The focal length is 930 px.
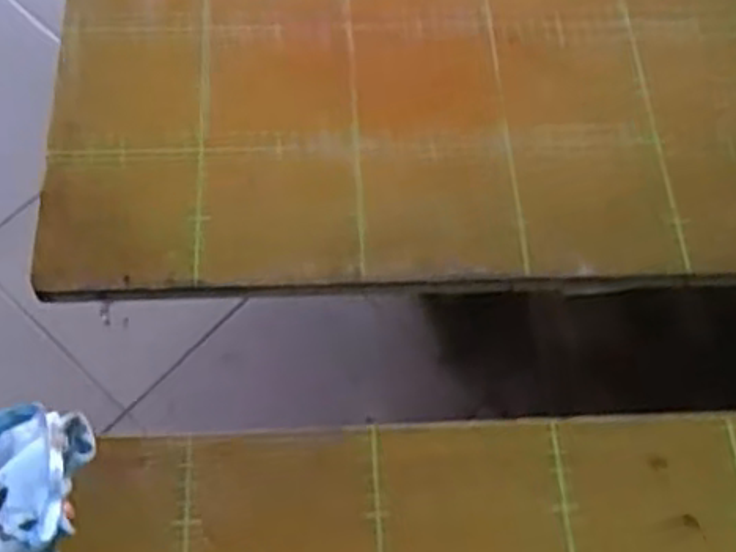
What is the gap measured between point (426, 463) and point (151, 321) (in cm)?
108.7

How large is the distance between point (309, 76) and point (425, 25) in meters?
0.091

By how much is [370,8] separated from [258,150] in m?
0.135

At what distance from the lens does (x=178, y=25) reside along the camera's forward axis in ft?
2.002

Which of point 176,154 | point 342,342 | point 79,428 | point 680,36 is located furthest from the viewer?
point 342,342

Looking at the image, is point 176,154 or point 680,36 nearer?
point 176,154

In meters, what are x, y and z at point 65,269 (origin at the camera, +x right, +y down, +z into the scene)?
(-0.177, -0.004, 0.542)

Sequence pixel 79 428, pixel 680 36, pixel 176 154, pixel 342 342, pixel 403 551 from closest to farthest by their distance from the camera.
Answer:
pixel 79 428
pixel 403 551
pixel 176 154
pixel 680 36
pixel 342 342

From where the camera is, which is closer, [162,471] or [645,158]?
[162,471]

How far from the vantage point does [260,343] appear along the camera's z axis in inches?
60.49

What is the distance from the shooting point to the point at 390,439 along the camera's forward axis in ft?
1.663

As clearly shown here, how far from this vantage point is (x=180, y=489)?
0.493 m

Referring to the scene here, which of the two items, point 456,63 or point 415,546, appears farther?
point 456,63

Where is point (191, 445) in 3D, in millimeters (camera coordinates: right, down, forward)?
(-95, 90, 505)

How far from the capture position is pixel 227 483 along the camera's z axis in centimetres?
49.5

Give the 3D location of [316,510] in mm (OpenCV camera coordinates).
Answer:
(-26, 120, 490)

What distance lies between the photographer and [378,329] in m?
1.448

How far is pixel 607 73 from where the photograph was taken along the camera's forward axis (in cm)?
61.5

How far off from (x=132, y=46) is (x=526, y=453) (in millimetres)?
356

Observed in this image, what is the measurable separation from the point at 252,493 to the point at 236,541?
0.98 inches

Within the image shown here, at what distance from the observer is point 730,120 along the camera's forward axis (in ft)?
2.056

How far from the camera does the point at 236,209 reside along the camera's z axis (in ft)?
1.914

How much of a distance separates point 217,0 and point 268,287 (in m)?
0.219
